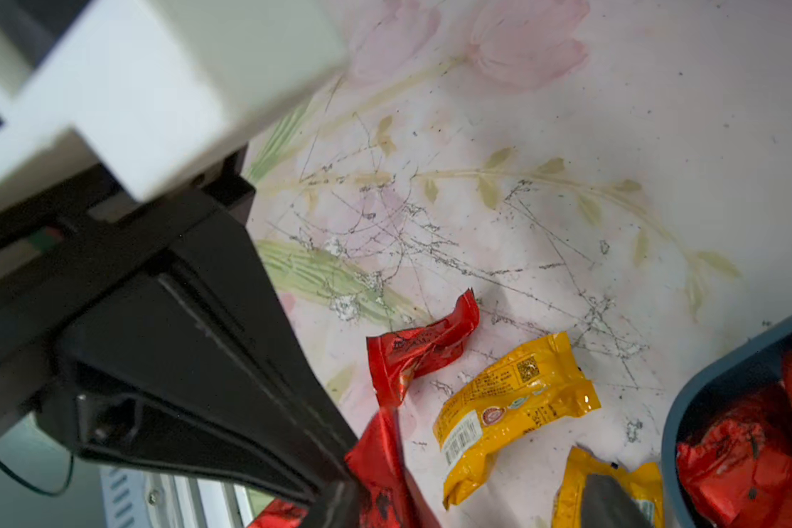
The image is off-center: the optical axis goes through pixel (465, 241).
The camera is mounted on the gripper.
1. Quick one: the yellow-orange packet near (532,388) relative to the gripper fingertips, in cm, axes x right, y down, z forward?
(3.9, 3.4, 18.8)
